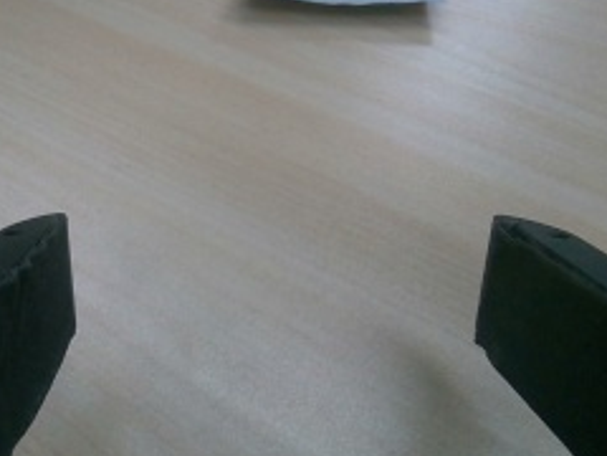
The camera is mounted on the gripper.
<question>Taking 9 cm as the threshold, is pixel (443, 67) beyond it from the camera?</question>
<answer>yes</answer>
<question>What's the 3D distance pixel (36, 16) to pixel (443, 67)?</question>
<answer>13.6 cm</answer>
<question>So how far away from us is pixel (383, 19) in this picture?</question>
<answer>18.9 cm</answer>
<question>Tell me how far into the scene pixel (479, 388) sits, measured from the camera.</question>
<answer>12.0 cm</answer>
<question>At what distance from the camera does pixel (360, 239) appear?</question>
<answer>13.8 cm</answer>
